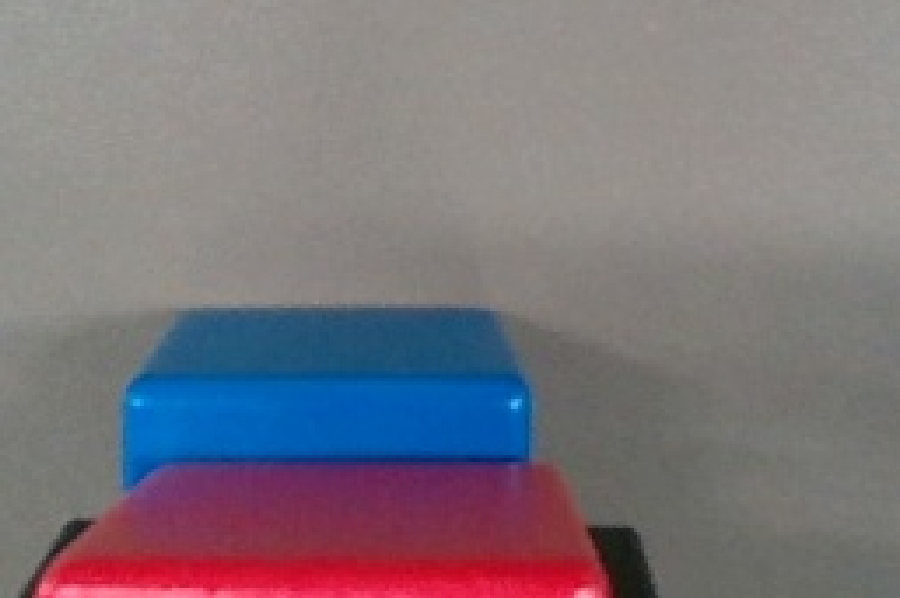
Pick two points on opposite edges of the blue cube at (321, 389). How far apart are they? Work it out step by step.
Actual size ≈ 5.0 cm
Opposite edges: (122, 402), (524, 376)
Size in the image = sqrt((524 - 122)^2 + (402 - 376)^2) = 403 px
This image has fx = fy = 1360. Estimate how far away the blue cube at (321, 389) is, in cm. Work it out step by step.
Depth = focal length * actual size / size in the image = 1360 * 5.0 / 403 = 16.9 cm
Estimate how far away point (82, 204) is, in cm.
20.9
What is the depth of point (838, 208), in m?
0.214
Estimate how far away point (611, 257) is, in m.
0.213
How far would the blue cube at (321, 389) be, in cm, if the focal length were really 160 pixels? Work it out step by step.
Depth = focal length * actual size / size in the image = 160 * 5.0 / 403 = 2.0 cm
